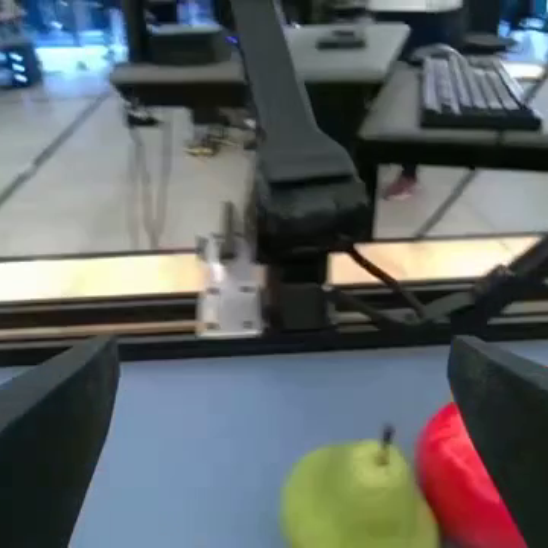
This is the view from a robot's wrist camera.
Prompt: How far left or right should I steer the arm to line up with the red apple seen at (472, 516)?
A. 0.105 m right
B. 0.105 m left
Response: A

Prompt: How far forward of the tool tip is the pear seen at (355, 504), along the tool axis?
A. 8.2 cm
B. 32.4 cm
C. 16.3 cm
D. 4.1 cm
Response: A

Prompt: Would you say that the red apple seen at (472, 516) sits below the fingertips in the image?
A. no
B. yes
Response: B

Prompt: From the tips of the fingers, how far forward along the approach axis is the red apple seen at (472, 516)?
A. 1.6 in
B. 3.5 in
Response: B

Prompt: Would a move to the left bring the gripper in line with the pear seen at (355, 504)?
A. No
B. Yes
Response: A

